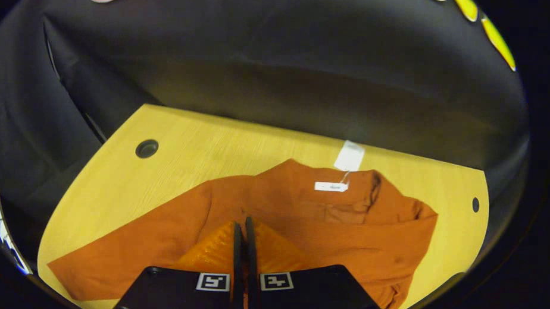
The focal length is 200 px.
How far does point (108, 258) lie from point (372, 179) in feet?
1.557

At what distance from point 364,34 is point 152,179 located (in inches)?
16.41

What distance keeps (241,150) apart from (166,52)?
9.69 inches

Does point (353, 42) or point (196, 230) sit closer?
point (353, 42)

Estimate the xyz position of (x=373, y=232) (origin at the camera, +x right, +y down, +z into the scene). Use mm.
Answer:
(162, 142, 254)

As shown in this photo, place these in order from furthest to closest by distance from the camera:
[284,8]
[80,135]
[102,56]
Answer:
[80,135]
[102,56]
[284,8]

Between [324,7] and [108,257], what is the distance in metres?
0.491

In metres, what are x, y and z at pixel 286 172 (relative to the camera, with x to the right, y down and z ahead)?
(0.020, 0.033, 0.316)

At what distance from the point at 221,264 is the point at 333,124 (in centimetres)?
32.4

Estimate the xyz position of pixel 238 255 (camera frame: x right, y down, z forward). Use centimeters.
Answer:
(-1.7, 6.4, 9.1)

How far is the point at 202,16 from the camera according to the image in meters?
0.173

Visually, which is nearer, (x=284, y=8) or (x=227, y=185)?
(x=284, y=8)

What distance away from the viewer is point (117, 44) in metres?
0.199

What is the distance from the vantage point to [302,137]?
0.393m

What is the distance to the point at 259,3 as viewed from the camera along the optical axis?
15.4cm

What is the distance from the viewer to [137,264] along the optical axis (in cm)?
18.1

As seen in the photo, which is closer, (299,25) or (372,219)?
(299,25)

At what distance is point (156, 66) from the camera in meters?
0.264

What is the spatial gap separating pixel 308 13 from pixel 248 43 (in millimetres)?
93

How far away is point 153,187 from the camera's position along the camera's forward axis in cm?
28.6

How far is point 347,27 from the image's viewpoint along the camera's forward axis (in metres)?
0.161

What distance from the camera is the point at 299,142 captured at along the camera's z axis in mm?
385

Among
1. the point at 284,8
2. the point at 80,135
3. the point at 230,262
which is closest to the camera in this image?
the point at 230,262
